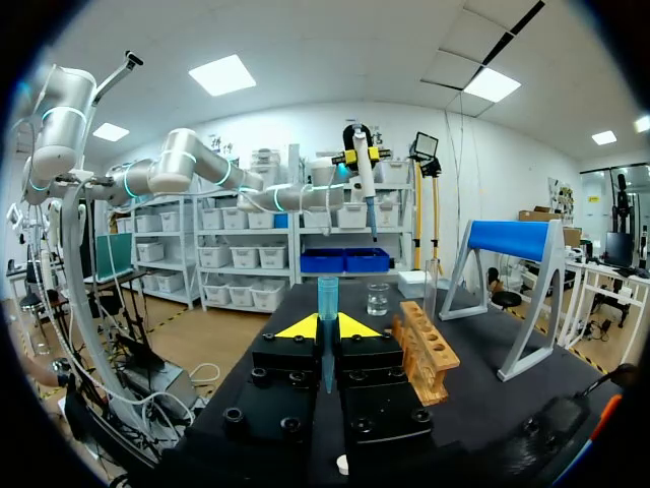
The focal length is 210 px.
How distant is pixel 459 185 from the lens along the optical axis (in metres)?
2.416

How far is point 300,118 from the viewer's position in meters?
2.465

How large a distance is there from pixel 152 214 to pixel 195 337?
2.352 meters

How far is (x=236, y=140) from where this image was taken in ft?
8.314

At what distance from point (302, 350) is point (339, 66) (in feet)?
7.935

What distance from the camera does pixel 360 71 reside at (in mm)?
1756

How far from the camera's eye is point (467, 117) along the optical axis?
2.333 metres

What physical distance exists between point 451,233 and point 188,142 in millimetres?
2797

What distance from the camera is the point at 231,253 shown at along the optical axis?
240.5 cm

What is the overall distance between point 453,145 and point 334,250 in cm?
214.9

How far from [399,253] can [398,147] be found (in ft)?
4.354

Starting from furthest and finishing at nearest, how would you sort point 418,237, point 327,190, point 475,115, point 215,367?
point 475,115 → point 418,237 → point 215,367 → point 327,190

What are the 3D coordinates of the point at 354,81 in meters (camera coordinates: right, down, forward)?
(0.290, -1.778, 1.959)

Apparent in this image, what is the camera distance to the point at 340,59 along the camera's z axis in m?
1.561

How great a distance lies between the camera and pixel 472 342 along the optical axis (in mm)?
357

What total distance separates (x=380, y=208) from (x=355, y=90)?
1533 millimetres

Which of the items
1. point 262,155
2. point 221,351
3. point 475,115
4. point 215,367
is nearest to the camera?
point 215,367

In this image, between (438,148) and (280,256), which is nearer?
(280,256)

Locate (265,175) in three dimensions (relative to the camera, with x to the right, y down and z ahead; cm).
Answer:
(-66.3, -65.2, 209.4)

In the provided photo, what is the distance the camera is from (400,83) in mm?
1912

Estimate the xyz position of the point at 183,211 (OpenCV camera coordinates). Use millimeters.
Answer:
(-1714, -308, 2083)

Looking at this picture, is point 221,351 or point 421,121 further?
point 421,121

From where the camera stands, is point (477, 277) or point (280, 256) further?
point (477, 277)
